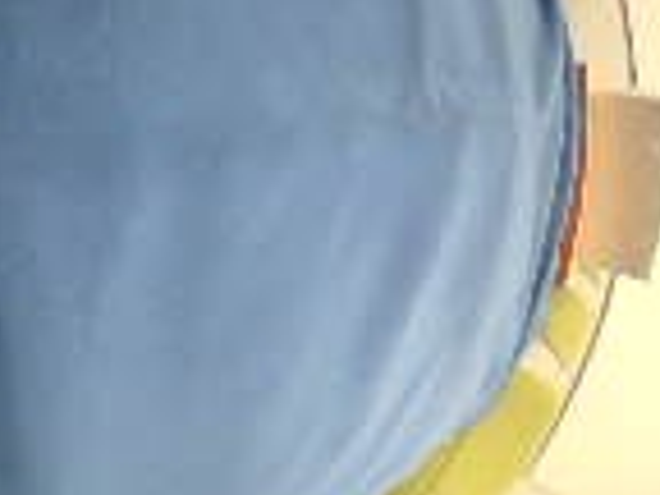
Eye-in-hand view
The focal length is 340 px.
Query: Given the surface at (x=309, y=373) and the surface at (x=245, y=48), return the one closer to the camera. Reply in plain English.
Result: Should be the surface at (x=245, y=48).
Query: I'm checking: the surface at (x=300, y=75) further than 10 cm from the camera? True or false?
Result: False
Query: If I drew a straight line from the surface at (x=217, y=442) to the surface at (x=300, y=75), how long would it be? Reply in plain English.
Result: It's about 9.2 cm.
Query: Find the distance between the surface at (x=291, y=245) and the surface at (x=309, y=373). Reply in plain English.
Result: Around 4.0 cm.
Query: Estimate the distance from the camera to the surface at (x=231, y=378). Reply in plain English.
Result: The surface at (x=231, y=378) sits about 7.8 cm away.
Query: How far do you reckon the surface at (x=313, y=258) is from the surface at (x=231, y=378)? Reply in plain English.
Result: Looks like 3.5 cm.
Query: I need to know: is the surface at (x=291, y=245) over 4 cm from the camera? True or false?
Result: True
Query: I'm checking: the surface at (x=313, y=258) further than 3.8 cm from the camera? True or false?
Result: True
